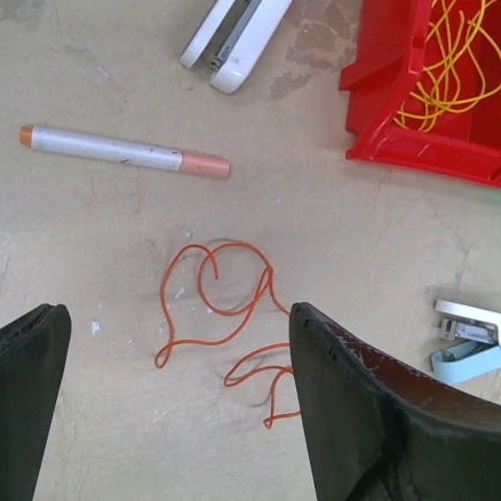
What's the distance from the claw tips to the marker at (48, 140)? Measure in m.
0.168

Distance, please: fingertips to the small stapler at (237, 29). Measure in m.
0.205

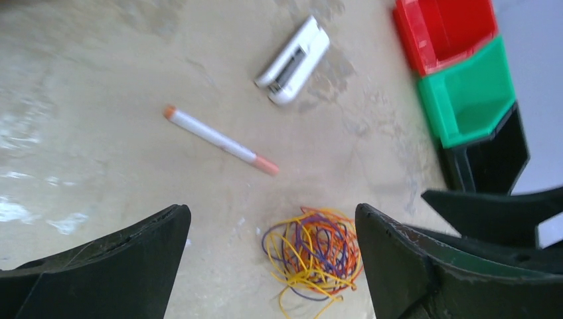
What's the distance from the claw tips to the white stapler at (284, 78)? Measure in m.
0.182

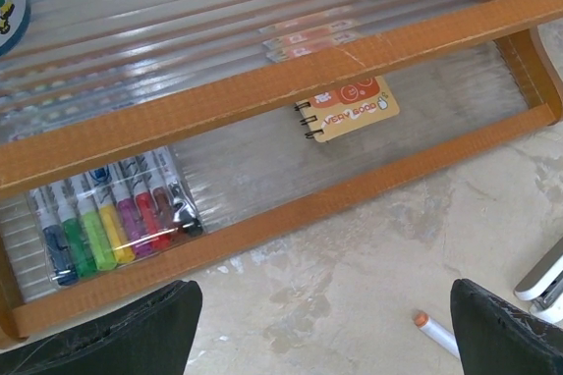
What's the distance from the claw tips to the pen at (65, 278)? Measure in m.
0.225

